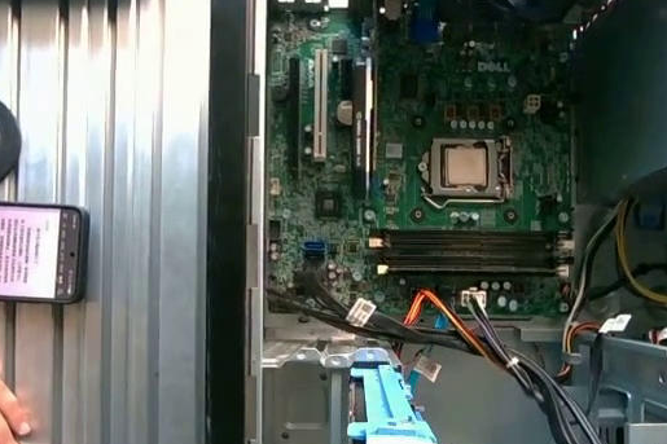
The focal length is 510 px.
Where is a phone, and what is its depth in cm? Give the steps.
Position in the image: (9, 250)
Opposite edges: (12, 300), (17, 203)
Size in the image = sqrt((17 - 12)**2 + (300 - 203)**2) = 97 px
Actual size ~ 7.8 cm
Depth = focal length * actual size / size in the image = 510 * 7.8 / 97 = 41.0 cm
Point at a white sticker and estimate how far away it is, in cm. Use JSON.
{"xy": [363, 308], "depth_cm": 33.7}
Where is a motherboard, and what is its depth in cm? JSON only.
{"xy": [420, 137], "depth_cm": 41.0}
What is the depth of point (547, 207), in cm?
40.6
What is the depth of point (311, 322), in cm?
41.8
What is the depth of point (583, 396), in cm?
36.3
